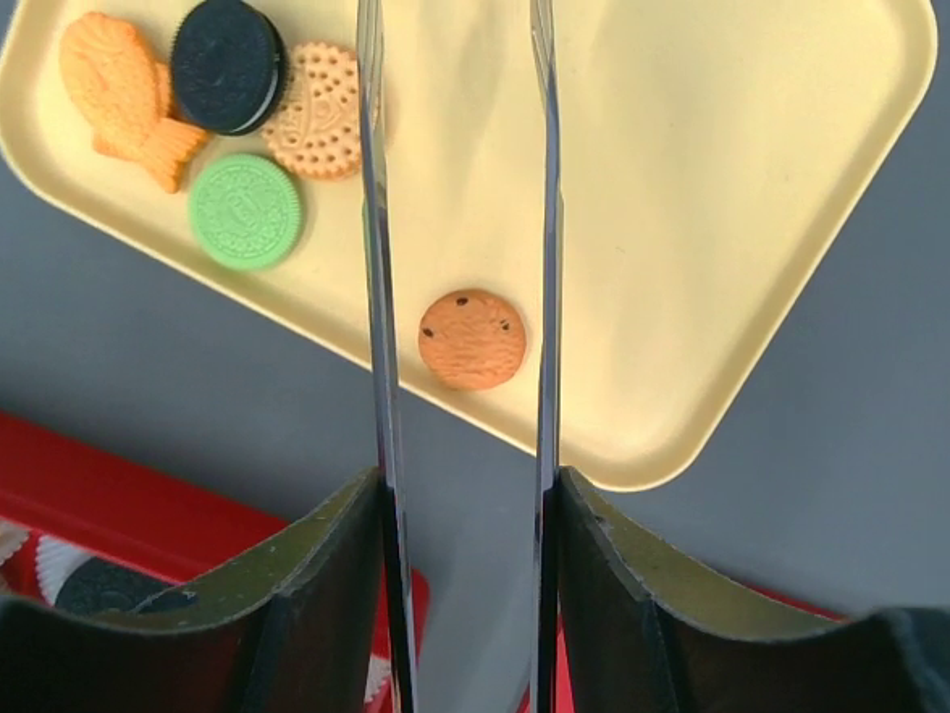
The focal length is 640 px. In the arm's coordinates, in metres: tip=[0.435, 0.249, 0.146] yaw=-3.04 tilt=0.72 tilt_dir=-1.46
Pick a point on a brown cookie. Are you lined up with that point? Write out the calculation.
Brown cookie: pixel (472, 330)
Spot straight below the gripper: (474, 397)
Gap right in the picture ≈ 0.000 m
Gap up in the picture ≈ 0.028 m
Picture right, in the arm's axes = (cos(yaw), sin(yaw)) = (cos(-3.04), sin(-3.04)) = (-0.995, -0.101)
Picture up, in the arm's axes = (-sin(yaw), cos(yaw)) = (0.101, -0.995)
Move = gap right · picture right + gap up · picture up = 0.000 · (-0.995, -0.101) + 0.028 · (0.101, -0.995) = (0.003, -0.028) m
Target = tip + move = (0.435, 0.249) + (0.003, -0.028) = (0.438, 0.221) m
Distance to move = √(0.003² + (-0.028)²) = 0.028 m
Lined up (within 0.02 m)? 0.028 ≥ 0.02, so no
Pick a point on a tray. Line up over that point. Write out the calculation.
Tray: pixel (731, 125)
Spot straight below the gripper: (474, 397)
Gap right in the picture ≈ 0.100 m
Gap up in the picture ≈ 0.108 m
Picture right, in the arm's axes = (cos(yaw), sin(yaw)) = (cos(-3.04), sin(-3.04)) = (-0.995, -0.101)
Picture up, in the arm's axes = (-sin(yaw), cos(yaw)) = (0.101, -0.995)
Move = gap right · picture right + gap up · picture up = 0.100 · (-0.995, -0.101) + 0.108 · (0.101, -0.995) = (-0.089, -0.118) m
Target = tip + move = (0.435, 0.249) + (-0.089, -0.118) = (0.346, 0.131) m
Distance to move = √((-0.089)² + (-0.118)²) = 0.148 m
Already lined up (within 0.02 m)? 0.148 ≥ 0.02, so no
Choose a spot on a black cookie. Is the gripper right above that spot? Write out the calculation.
Black cookie: pixel (228, 63)
Spot straight below the gripper: (474, 397)
Gap right in the picture ≈ -0.087 m
Gap up in the picture ≈ 0.123 m
Picture right, in the arm's axes = (cos(yaw), sin(yaw)) = (cos(-3.04), sin(-3.04)) = (-0.995, -0.101)
Picture up, in the arm's axes = (-sin(yaw), cos(yaw)) = (0.101, -0.995)
Move = gap right · picture right + gap up · picture up = -0.087 · (-0.995, -0.101) + 0.123 · (0.101, -0.995) = (0.099, -0.114) m
Target = tip + move = (0.435, 0.249) + (0.099, -0.114) = (0.534, 0.135) m
Distance to move = √(0.099² + (-0.114)²) = 0.151 m
Lined up (within 0.02 m)? 0.151 ≥ 0.02, so no
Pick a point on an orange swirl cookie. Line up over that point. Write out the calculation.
Orange swirl cookie: pixel (311, 136)
Spot straight below the gripper: (474, 397)
Gap right in the picture ≈ -0.061 m
Gap up in the picture ≈ 0.101 m
Picture right, in the arm's axes = (cos(yaw), sin(yaw)) = (cos(-3.04), sin(-3.04)) = (-0.995, -0.101)
Picture up, in the arm's axes = (-sin(yaw), cos(yaw)) = (0.101, -0.995)
Move = gap right · picture right + gap up · picture up = -0.061 · (-0.995, -0.101) + 0.101 · (0.101, -0.995) = (0.071, -0.094) m
Target = tip + move = (0.435, 0.249) + (0.071, -0.094) = (0.506, 0.155) m
Distance to move = √(0.071² + (-0.094)²) = 0.118 m
Already lined up (within 0.02 m)? 0.118 ≥ 0.02, so no
